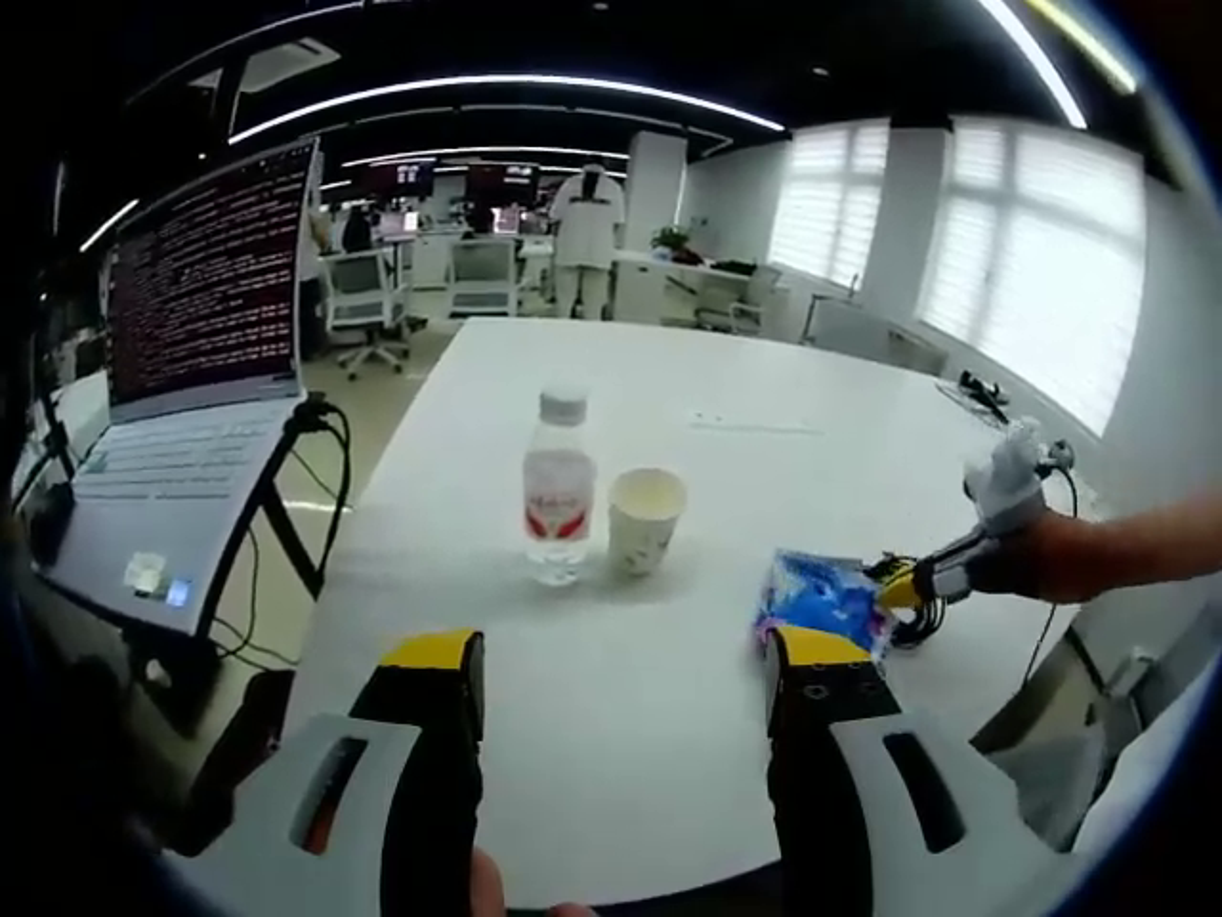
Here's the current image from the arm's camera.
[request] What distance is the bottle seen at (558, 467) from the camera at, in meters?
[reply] 0.279m
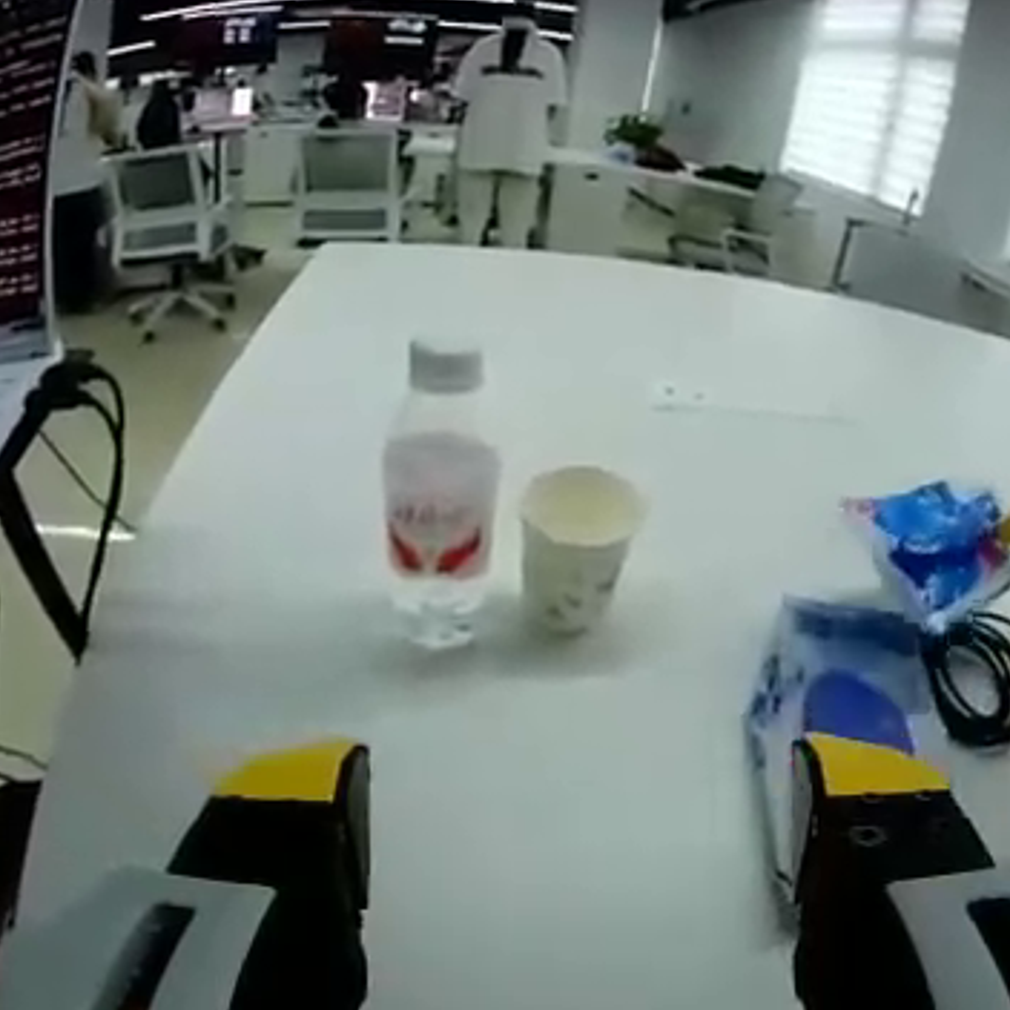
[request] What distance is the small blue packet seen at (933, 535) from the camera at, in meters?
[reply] 0.361m
